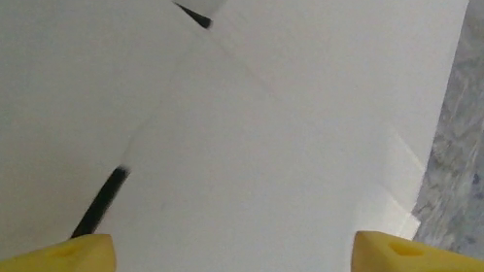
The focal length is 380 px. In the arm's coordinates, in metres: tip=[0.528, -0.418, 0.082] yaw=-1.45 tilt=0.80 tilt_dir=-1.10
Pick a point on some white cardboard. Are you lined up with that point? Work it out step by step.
White cardboard: pixel (231, 169)
Where the gripper would land, going straight down: (121, 188)
Offset right in the picture ~ 0.051 m
Offset up in the picture ~ -0.005 m, after correcting for the viewing angle (in raw pixels, the point is above the landing spot)
Picture right, in the arm's axes = (cos(yaw), sin(yaw)) = (cos(-1.45), sin(-1.45)) = (0.121, -0.993)
Picture up, in the arm's axes = (-sin(yaw), cos(yaw)) = (0.993, 0.121)
Move = offset right * picture right + offset up * picture up = 0.051 * (0.121, -0.993) + (-0.005) * (0.993, 0.121) = (0.001, -0.051) m
Target = tip + move = (0.528, -0.418) + (0.001, -0.051) = (0.529, -0.469) m
Length of the move = sqrt(0.001**2 + (-0.051)**2) = 0.051 m
Lined up (within 0.02 m)? 0.051 >= 0.02, so no
